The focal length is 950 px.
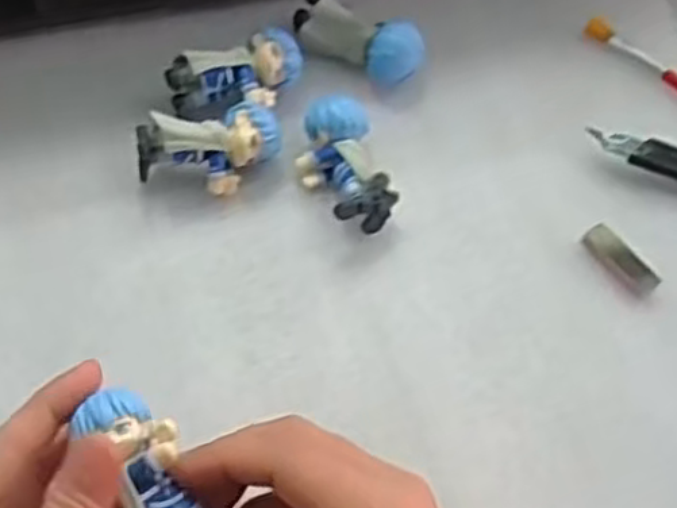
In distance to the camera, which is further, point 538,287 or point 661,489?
point 538,287

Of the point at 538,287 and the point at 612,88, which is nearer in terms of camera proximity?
the point at 538,287

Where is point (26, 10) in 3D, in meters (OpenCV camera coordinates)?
(-0.146, -0.113, 0.445)

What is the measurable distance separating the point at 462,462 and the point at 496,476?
0.046 ft

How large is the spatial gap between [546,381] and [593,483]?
0.046m

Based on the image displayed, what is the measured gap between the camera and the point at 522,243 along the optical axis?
1.412 feet

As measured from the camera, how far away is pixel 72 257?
395 millimetres

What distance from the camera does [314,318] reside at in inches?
15.68

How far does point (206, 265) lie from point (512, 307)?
0.133 metres

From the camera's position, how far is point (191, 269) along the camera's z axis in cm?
39.9

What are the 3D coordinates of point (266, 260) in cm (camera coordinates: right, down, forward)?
(-3.1, 0.3, 40.8)

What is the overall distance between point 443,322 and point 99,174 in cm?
16.5

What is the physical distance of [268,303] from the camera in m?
0.398

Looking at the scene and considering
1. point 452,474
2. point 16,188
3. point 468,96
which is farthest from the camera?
point 468,96

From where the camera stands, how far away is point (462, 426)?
385 mm

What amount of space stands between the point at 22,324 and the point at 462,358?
18.2 centimetres

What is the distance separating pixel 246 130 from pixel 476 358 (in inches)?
5.44

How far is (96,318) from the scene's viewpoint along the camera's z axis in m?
0.380

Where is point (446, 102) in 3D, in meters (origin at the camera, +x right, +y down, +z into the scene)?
(0.051, -0.071, 0.468)

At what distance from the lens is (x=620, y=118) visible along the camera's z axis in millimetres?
464

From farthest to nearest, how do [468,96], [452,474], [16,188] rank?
[468,96], [16,188], [452,474]

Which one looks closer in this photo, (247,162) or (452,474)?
(452,474)

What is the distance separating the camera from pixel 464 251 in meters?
0.427
